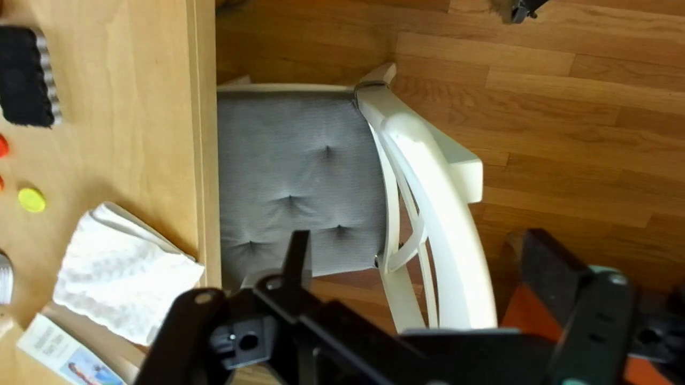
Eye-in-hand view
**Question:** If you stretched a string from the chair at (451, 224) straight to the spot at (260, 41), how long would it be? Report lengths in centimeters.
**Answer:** About 105.6cm.

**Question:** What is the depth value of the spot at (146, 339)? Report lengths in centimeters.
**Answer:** About 52.3cm.

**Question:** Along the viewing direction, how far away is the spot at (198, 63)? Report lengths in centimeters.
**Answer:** About 43.5cm from the camera.

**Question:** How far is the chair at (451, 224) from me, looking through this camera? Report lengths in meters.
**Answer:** About 0.286m.

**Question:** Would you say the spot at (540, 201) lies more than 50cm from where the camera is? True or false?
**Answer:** True.

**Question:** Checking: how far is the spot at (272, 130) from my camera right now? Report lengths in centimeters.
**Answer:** 73.8cm.

